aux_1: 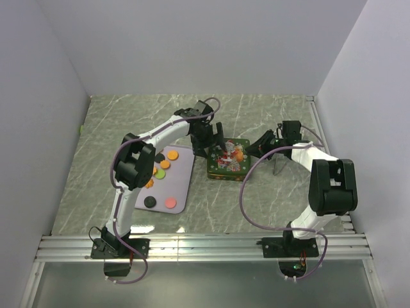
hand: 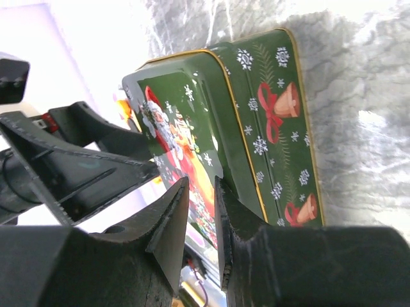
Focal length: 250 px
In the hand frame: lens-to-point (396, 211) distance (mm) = 145
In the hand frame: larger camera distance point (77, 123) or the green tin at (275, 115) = point (77, 123)
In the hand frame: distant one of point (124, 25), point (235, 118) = point (124, 25)
